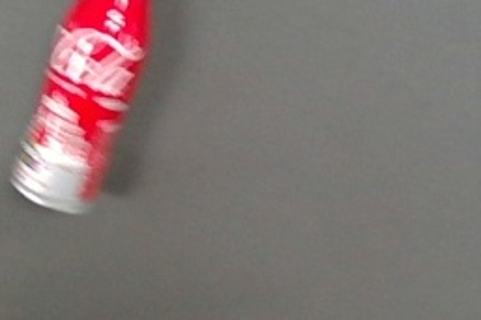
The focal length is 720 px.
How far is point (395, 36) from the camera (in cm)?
46.6
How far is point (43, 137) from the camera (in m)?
0.44
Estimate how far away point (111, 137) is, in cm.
45.0
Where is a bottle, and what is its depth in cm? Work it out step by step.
Location: (102, 42)
Opposite edges: (55, 44), (138, 71)
Size in pixels = sqrt((138 - 55)^2 + (71 - 44)^2) = 87 px
Real size ≈ 5.1 cm
Distance from the camera = focal length * real size / size in pixels = 720 * 5.1 / 87 = 42.2 cm
